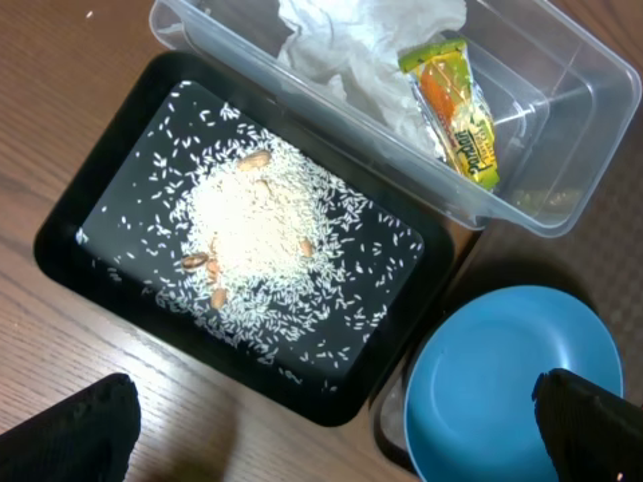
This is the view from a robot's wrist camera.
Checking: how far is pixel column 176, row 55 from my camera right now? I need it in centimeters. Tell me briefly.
Somewhere near 33.9 centimeters.
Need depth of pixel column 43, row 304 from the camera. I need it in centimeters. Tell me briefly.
Depth: 34.3 centimeters.
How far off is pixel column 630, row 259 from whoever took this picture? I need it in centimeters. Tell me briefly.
Somewhere near 41.8 centimeters.
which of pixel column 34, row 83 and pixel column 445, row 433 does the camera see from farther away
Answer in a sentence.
Pixel column 445, row 433 is further away.
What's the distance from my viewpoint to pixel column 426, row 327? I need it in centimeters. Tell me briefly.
Somewhere near 38.9 centimeters.
